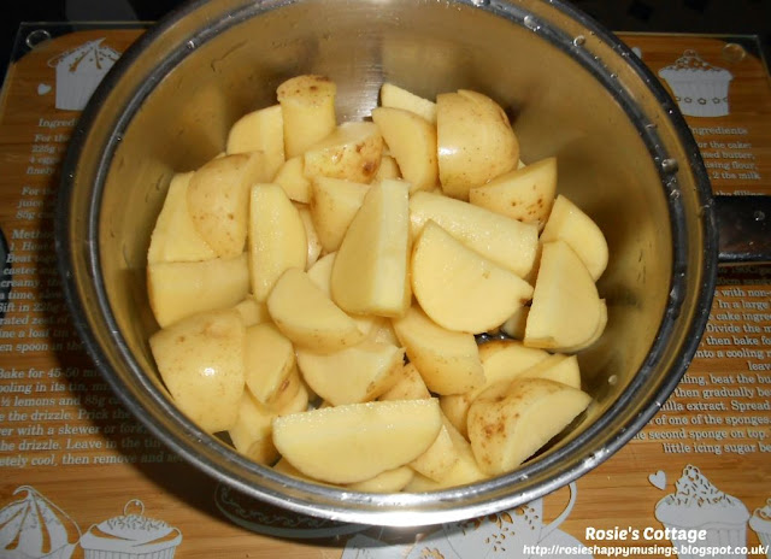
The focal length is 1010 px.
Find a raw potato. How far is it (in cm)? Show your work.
Location: (357, 437)
Endpoints: (278, 449), (441, 425)
Size in the image = √((441 − 278)² + (449 − 425)²) = 165 px
Real size ≈ 5.7 cm
Distance from the camera = focal length × real size / size in the image = 1010 × 5.7 / 165 = 34.9 cm
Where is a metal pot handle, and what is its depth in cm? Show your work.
Location: (743, 229)
Endpoints: (741, 196), (746, 263)
Size in the image = √((746 − 741)² + (263 − 196)²) = 67 px
Real size ≈ 2.4 cm
Distance from the camera = focal length × real size / size in the image = 1010 × 2.4 / 67 = 36.2 cm
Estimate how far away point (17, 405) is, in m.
0.41
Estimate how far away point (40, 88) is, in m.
0.48
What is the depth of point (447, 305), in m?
0.38
